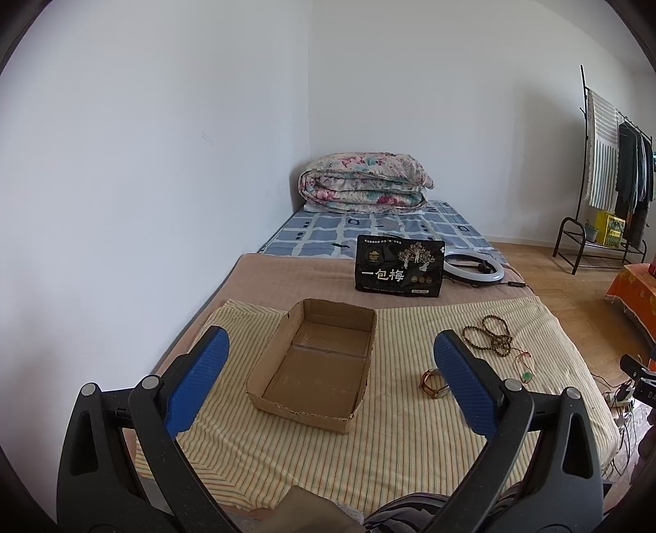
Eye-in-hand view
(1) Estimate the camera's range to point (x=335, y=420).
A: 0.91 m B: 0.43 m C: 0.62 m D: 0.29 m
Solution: D
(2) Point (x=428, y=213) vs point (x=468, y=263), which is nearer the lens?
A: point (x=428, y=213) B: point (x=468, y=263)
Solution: B
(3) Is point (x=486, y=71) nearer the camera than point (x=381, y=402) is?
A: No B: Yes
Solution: A
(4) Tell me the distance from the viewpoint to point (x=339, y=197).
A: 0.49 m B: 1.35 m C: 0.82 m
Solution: B
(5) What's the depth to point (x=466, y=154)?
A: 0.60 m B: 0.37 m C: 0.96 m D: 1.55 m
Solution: D
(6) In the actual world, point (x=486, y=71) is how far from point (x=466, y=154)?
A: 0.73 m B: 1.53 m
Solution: A
